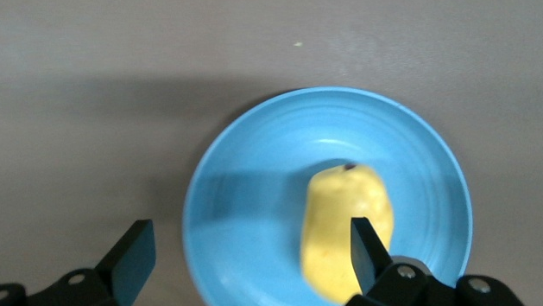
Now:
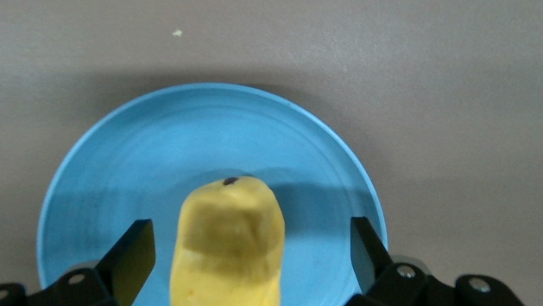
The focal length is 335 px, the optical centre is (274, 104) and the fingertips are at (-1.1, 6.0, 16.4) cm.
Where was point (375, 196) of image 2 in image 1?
[464, 184]
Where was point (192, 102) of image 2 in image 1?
[314, 102]
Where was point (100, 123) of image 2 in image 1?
[244, 117]
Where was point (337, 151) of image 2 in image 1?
[431, 146]
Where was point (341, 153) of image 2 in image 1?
[435, 147]
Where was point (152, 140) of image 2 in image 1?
[278, 132]
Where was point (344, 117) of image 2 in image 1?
[432, 119]
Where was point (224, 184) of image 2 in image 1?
[346, 169]
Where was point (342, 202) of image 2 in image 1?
[428, 189]
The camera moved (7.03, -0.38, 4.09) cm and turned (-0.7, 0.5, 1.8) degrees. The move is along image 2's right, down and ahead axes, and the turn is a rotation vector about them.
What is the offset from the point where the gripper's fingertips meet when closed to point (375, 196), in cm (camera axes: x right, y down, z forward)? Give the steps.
In image 1: (464, 184)
Lens distortion: small
Without the rotation = (464, 184) rotated by (0.7, -0.5, -1.8) degrees = (462, 173)
Shift in x = 462 − 375 = 87 px
Pixels from centre = 462 − 274 = 188 px
Depth = (focal length × move right − pixels from centre × move ahead) / shift = (335 × 7.03 − 188 × 4.09) / 87 = (2355.05 − 768.92) / 87 = 1586.13 / 87 = 18.2 cm
Right of the camera = (x − centre x) × depth / focal length = (375 − 274) × 18.2 / 335 = 5.5 cm
Down from the camera = (y − centre y) × depth / focal length = (196 − 104) × 18.2 / 335 = 5.0 cm
Offset = (right, down, depth) − fingertips = (5.5, 5.0, 18.2) − (-1.1, 6.0, 16.4) = (6.6, -1.0, 1.8) cm
Between the fingers? no
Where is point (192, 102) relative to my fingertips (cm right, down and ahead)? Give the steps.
In image 1: (314, 102)
Lens distortion: small
Without the rotation = (314, 102) rotated by (0.7, -0.5, -1.8) degrees = (311, 97)
Shift in x = 311 − 192 = 119 px
Pixels from centre = 311 − 274 = 37 px
Depth = (focal length × move right − pixels from centre × move ahead) / shift = (335 × 7.03 − 37 × 4.09) / 119 = (2355.05 − 151.33) / 119 = 2203.72 / 119 = 18.5 cm
Right of the camera = (x − centre x) × depth / focal length = (192 − 274) × 18.5 / 335 = -4.5 cm
Down from the camera = (y − centre y) × depth / focal length = (102 − 104) × 18.5 / 335 = -0.1 cm
Offset = (right, down, depth) − fingertips = (-4.5, -0.1, 18.5) − (-1.1, 6.0, 16.4) = (-3.4, -6.1, 2.1) cm
Between the fingers? no
